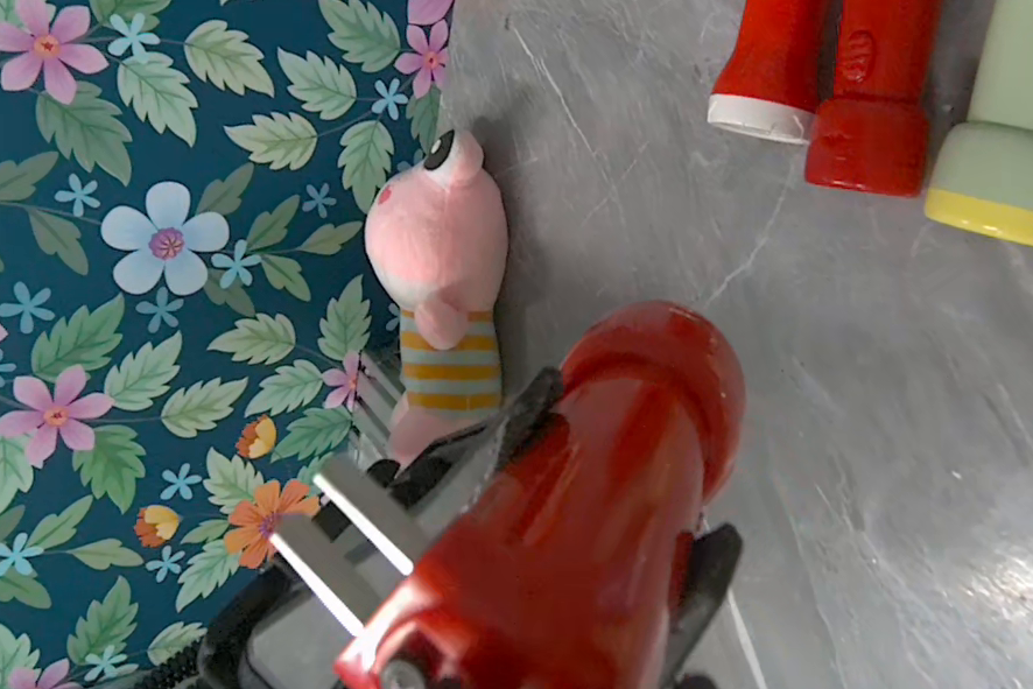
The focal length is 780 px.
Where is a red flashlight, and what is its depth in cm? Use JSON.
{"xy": [870, 138], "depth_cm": 29.5}
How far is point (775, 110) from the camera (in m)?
0.328
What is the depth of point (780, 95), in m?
0.328
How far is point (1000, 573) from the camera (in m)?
0.299
